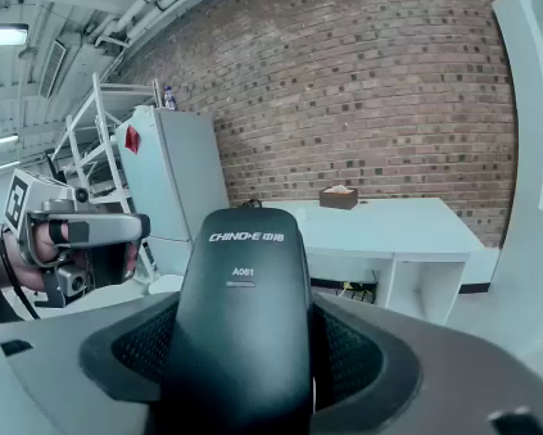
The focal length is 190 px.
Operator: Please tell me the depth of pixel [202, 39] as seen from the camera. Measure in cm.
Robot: 114.6 cm.
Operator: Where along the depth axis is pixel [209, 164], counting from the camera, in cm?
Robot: 134.5 cm, roughly.
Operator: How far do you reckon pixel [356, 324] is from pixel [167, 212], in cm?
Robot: I'd say 126.5 cm.
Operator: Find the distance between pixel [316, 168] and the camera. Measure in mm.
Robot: Roughly 1293 mm from the viewpoint.
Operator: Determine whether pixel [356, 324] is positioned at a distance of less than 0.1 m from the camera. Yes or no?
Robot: Yes.
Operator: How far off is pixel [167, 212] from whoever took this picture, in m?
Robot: Approximately 1.122 m.
